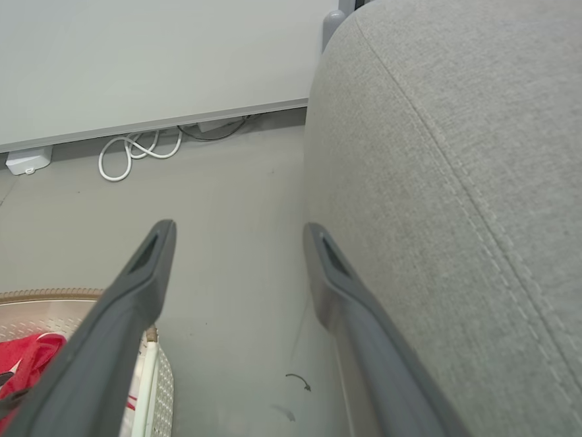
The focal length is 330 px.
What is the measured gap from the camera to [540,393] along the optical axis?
113mm

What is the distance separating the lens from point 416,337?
0.524 feet

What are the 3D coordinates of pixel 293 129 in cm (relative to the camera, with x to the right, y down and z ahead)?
(0.4, -20.9, 75.7)

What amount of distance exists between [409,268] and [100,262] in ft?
1.73

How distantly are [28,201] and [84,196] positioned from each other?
0.13 meters

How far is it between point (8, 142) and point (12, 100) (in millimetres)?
119

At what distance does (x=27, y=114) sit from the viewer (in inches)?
23.04

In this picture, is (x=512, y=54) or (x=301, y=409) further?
(x=301, y=409)

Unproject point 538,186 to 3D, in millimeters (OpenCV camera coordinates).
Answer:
(101, -13, 145)

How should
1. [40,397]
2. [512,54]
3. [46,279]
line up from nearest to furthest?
[40,397], [512,54], [46,279]

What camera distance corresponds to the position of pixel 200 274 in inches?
19.96

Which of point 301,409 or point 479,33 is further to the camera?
point 301,409

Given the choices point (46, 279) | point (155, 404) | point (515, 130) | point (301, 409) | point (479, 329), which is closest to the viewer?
point (479, 329)

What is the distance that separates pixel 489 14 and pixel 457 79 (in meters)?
0.08

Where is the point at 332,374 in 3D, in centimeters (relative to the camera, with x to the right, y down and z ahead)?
(5.1, 19.6, 41.6)

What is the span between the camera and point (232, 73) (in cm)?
61.8

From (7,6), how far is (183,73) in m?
0.30

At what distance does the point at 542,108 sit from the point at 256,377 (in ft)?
1.28

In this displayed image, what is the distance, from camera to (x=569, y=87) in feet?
0.57

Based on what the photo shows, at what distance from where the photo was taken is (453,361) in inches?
5.51

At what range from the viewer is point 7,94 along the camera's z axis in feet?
1.79

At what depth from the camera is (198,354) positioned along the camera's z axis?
1.407ft

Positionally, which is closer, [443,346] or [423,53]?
[443,346]
